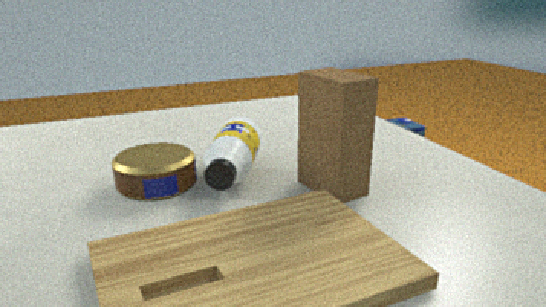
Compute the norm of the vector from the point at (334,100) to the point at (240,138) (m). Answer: 0.118
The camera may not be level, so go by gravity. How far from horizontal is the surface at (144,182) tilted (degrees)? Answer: 90
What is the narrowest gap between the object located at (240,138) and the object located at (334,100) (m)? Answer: 0.048
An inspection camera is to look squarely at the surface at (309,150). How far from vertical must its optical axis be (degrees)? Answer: 90
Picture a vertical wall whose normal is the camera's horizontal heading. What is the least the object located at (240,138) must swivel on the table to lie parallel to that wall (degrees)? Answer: 84
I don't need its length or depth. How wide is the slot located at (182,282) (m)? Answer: 0.018
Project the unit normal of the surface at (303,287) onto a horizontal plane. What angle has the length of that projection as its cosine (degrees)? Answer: 90
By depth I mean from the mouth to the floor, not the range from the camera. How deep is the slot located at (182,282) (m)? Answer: 0.010
